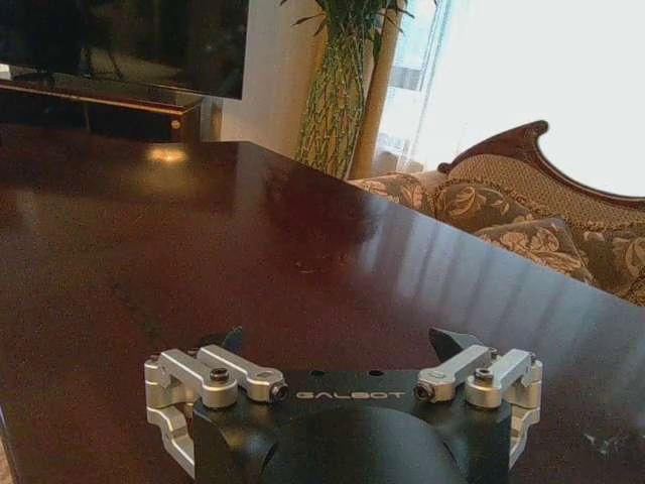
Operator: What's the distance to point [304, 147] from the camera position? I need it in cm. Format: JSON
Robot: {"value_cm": 205.1}
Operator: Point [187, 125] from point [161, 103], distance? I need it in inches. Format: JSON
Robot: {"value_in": 7.5}
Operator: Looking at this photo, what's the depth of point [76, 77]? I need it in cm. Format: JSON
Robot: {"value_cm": 200.7}
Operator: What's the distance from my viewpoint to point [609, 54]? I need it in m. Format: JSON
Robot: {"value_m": 1.757}
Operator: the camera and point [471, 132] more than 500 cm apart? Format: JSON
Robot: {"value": false}
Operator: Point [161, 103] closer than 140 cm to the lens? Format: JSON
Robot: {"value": false}
